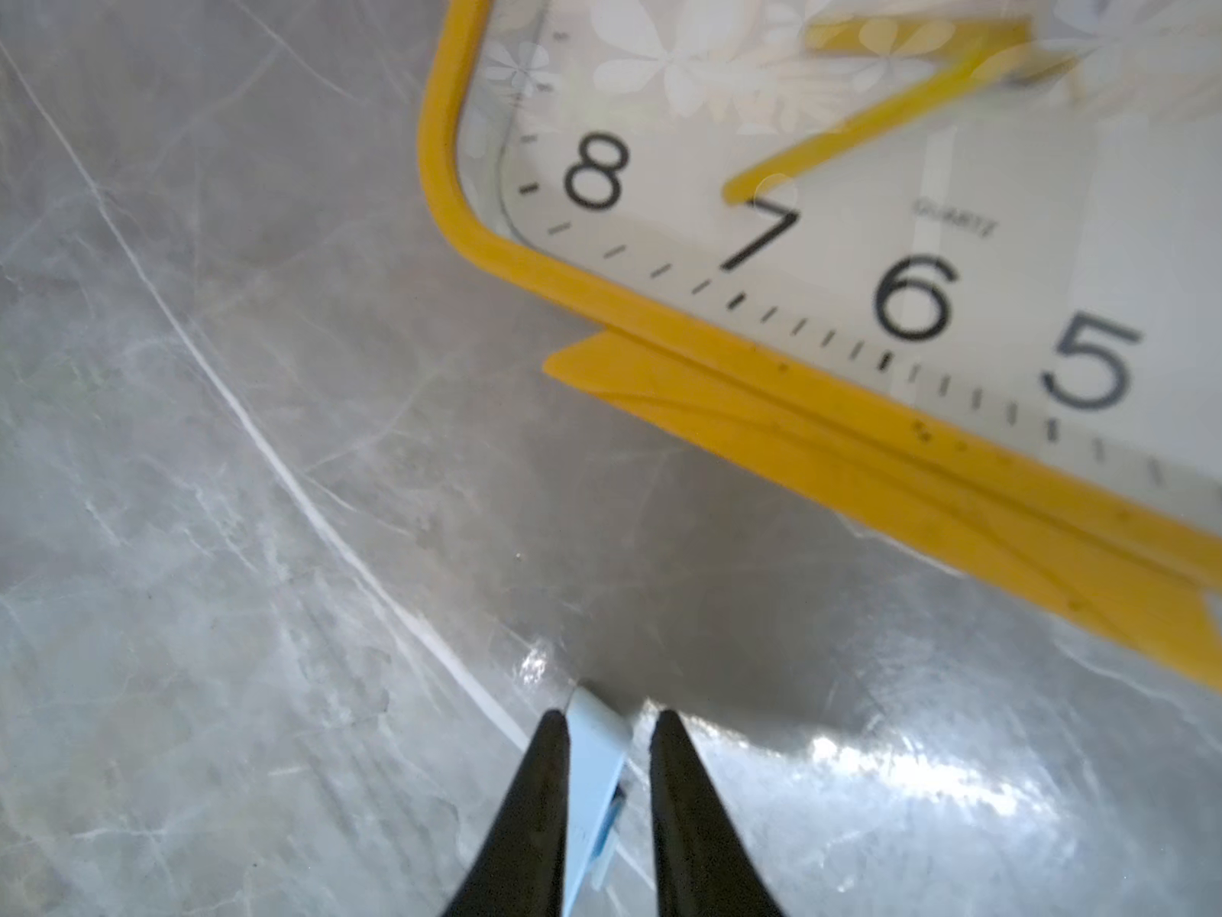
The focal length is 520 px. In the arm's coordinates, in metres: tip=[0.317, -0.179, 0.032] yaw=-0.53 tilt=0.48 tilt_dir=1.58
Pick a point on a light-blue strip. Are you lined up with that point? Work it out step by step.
Light-blue strip: at (593, 785)
Going straight down, the gripper lands at: (632, 683)
Offset right in the image ~ -0.008 m
Offset up in the image ~ -0.021 m
Image right, in the arm's axes = (cos(yaw), sin(yaw)) = (cos(-0.53), sin(-0.53)) = (0.863, -0.506)
Image up, in the arm's axes = (-sin(yaw), cos(yaw)) = (0.506, 0.863)
Move = offset right * image right + offset up * image up = -0.008 * (0.863, -0.506) + (-0.021) * (0.506, 0.863) = (-0.018, -0.014) m
New position = tip + move = (0.317, -0.179) + (-0.018, -0.014) = (0.299, -0.193) m
Distance to move = sqrt((-0.018)**2 + (-0.014)**2) = 0.023 m
Lined up (within 0.02 m)? 0.023 >= 0.02, so no
